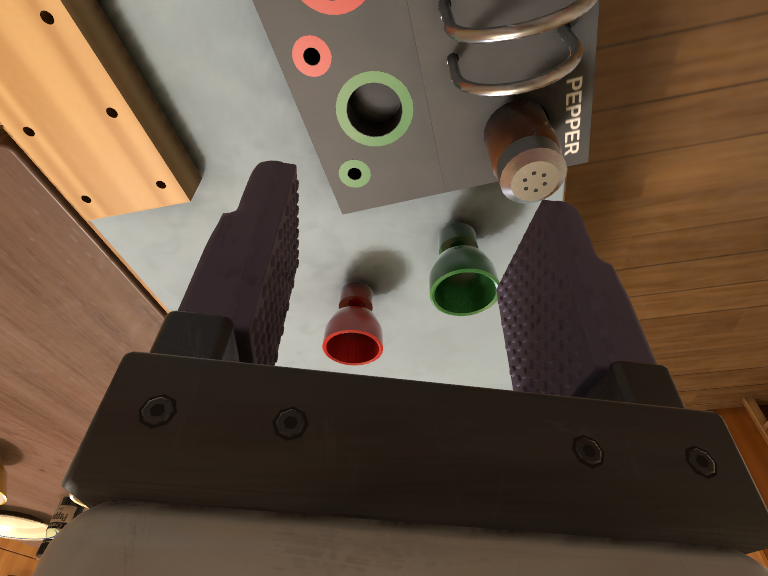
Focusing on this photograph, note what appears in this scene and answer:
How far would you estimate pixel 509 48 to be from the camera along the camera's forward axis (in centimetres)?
21.4

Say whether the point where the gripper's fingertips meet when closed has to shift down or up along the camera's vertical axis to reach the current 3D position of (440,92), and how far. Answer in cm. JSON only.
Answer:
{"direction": "up", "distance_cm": 8.5}

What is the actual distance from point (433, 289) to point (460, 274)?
39 mm

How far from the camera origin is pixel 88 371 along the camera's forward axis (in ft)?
1.63

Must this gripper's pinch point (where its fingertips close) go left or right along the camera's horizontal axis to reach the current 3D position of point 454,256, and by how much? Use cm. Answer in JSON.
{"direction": "right", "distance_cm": 3.8}

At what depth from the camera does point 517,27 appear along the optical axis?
0.496ft

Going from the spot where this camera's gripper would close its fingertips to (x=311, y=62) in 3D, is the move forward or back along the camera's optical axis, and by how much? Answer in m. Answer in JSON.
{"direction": "forward", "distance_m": 0.092}

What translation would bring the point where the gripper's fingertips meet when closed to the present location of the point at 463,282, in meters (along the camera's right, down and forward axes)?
(0.050, 0.012, 0.190)

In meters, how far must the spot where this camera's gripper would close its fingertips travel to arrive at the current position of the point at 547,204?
0.04

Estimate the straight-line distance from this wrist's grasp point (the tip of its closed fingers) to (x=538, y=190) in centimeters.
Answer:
11.2

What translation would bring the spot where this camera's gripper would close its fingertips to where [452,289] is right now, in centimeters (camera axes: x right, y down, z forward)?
(4.1, 1.7, 18.7)

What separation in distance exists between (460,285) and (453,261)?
4.1 cm

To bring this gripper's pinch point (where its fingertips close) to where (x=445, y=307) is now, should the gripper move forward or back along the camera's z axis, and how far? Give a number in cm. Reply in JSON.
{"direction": "forward", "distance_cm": 17.5}

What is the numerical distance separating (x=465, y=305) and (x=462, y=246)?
0.140ft

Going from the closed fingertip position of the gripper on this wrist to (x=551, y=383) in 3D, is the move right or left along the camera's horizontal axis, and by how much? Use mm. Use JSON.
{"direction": "right", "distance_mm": 30}

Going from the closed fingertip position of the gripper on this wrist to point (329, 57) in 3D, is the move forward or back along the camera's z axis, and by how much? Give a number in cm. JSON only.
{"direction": "forward", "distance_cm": 8.8}

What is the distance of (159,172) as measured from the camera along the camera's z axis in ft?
0.87

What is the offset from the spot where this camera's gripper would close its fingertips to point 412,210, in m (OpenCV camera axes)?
(0.013, -0.039, 0.185)

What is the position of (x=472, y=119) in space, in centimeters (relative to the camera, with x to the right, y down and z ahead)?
(4.8, -9.1, 24.0)

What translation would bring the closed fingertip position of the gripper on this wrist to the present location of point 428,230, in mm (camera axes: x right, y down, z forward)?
(25, -27, 198)
